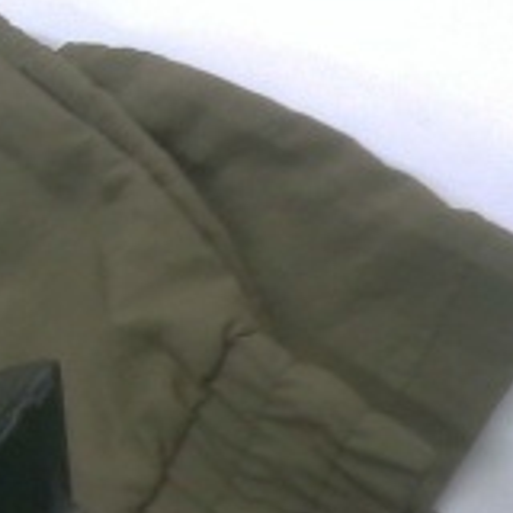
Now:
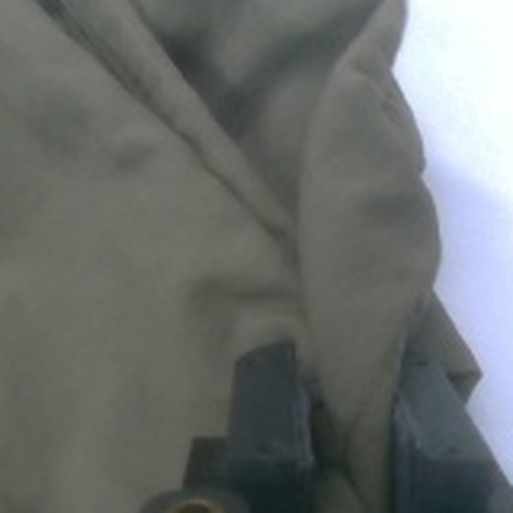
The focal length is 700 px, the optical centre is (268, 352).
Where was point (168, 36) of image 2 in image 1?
[148, 127]
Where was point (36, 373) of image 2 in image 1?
[28, 348]
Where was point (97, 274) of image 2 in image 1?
[81, 280]
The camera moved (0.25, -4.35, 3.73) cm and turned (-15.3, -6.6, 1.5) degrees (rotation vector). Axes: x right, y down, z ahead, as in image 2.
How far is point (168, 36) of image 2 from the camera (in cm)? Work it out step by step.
Same point in image 1: (148, 127)
Lens distortion: small
Corrected for the turn = (148, 127) rotated by (15.3, 6.6, -1.5) degrees = (211, -97)
Shift in y = -97 - 36 = -133 px
Pixels from centre = -97 - 352 = -449 px
Depth = (focal length · move down - pixels from centre · move ahead) / shift = (700 · (-4.35) - (-449) · 3.73) / (-133) = (-3045 - (-1674.77)) / (-133) = -1370.23 / (-133) = 10.3 cm
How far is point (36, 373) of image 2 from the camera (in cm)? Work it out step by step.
Same point in image 1: (28, 348)
Lens distortion: small
Corrected for the turn = (28, 348) rotated by (15.3, 6.6, -1.5) degrees = (106, 165)
Shift in y = 165 - 373 = -208 px
Pixels from centre = 165 - 352 = -187 px
Depth = (focal length · move down - pixels from centre · move ahead) / shift = (700 · (-4.35) - (-187) · 3.73) / (-208) = (-3045 - (-697.51)) / (-208) = -2347.49 / (-208) = 11.3 cm
